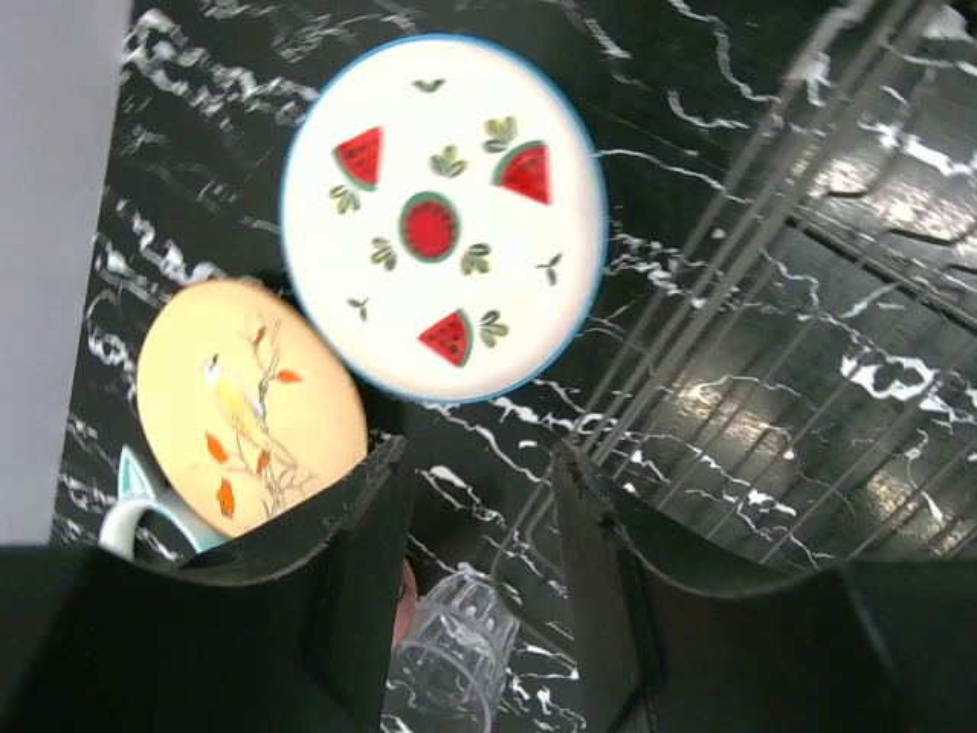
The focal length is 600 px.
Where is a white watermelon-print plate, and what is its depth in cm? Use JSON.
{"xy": [446, 199], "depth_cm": 34.7}
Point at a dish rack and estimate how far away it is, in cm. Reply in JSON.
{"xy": [809, 442], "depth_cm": 31.8}
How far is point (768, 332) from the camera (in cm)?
31.2
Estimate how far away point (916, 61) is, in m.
0.262
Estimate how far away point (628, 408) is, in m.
0.349
